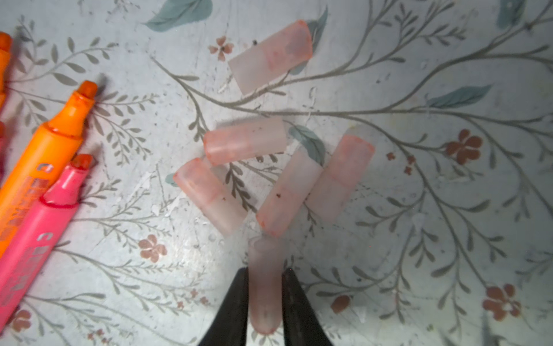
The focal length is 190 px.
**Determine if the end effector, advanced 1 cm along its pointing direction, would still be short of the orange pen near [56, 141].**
Yes

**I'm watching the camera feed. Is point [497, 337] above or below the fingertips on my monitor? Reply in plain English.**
In the picture, point [497, 337] is below the fingertips.

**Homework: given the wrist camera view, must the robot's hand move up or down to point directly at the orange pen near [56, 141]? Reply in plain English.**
Camera frame says up.

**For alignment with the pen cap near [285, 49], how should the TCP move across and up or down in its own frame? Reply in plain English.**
Move the gripper 1 cm right and 9 cm up.

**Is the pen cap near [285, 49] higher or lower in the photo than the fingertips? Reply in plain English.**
In the photo, the pen cap near [285, 49] appears higher than the fingertips.

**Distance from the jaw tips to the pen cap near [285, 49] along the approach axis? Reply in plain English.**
Estimated 3 cm.

